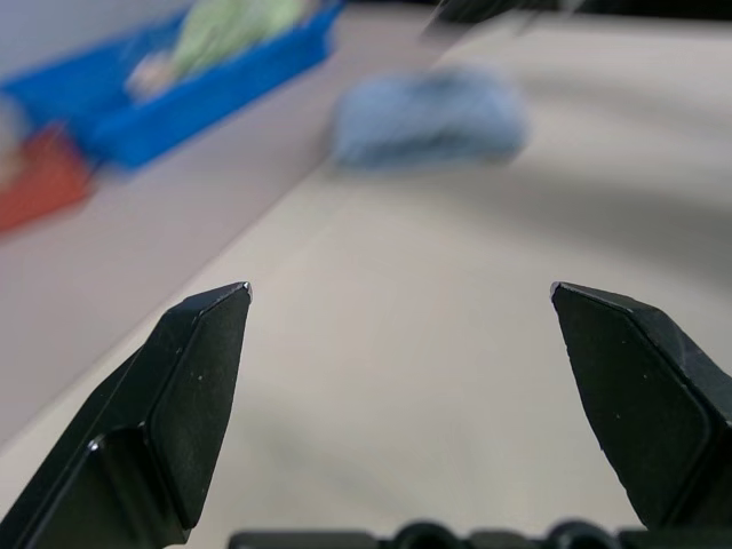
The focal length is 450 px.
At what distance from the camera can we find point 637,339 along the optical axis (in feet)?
0.237

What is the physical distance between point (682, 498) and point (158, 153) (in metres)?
0.503

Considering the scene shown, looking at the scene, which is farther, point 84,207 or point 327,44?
point 327,44

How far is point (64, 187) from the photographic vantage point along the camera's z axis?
40.4cm

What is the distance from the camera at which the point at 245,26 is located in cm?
52.1

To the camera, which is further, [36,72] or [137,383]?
[36,72]

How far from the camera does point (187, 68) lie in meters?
0.550

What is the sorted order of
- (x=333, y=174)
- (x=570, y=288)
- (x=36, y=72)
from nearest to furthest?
(x=570, y=288) → (x=333, y=174) → (x=36, y=72)

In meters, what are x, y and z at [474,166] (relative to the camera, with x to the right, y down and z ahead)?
(0.091, -0.093, 0.381)

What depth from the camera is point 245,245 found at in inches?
13.67

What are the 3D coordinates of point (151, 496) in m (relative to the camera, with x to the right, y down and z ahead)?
(-0.030, 0.031, 0.062)

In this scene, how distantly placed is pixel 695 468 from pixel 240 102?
0.555m

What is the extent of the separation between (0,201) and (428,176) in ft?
1.200

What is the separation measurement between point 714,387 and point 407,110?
0.362 meters

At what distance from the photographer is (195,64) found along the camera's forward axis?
54.8cm

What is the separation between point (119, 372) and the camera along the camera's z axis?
6.5 centimetres

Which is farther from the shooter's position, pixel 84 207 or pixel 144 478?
pixel 84 207

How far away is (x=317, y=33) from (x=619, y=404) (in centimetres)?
62.6

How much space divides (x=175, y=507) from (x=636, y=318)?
0.256 ft

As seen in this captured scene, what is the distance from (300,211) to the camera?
0.370m

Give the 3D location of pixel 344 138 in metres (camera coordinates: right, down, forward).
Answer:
(-0.018, -0.119, 0.389)

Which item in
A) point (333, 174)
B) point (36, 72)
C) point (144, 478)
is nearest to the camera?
point (144, 478)

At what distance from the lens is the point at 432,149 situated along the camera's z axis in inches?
15.38
